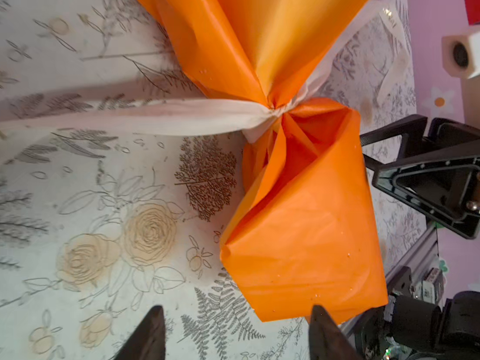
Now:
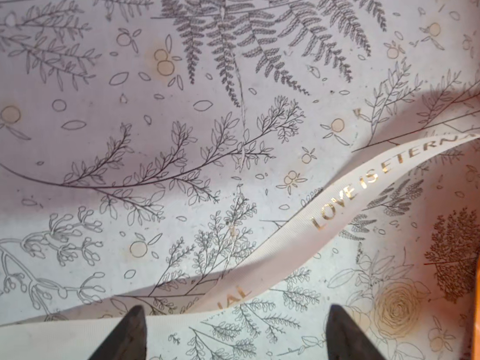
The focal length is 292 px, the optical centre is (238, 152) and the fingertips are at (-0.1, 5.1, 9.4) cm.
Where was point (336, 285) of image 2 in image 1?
[72, 210]
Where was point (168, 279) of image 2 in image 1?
out of view
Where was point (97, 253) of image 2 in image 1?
out of view
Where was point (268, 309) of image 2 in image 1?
out of view
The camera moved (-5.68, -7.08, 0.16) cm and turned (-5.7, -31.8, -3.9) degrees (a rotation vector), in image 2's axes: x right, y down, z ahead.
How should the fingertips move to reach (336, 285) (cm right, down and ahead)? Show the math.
Same point in image 1: (72, 210)
Lens distortion: small
Without the rotation = (72, 210) rotated by (5.7, 31.8, 3.9) degrees = (248, 169)
Parallax in y = 169 - 285 = -116 px
Pixels from centre = 169 - 152 = 17 px
Depth = (focal length * move down - pixels from centre * move ahead) / parallax = (292 * (-7.08) - 17 * 0.16) / (-116) = (-2067.36 - 2.72) / (-116) = -2070.08 / (-116) = 17.8 cm
Right of the camera ~ 6.0 cm
Down from the camera ~ 7.6 cm
From the fingertips = (right, down, depth) - fingertips = (6.0, 7.6, 17.8) - (-0.1, 5.1, 9.4) = (6.1, 2.5, 8.4) cm
Is that point where the fingertips would close? no
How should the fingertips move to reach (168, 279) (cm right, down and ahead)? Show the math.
Same point in image 1: out of view, so can't triangulate
Depth by eye ~ 16.6 cm
Right of the camera ~ -4.0 cm
Down from the camera ~ 6.7 cm
From the fingertips = (right, down, depth) - fingertips = (-4.0, 6.7, 16.6) - (-0.1, 5.1, 9.4) = (-3.9, 1.6, 7.2) cm
Is that point where the fingertips would close? no
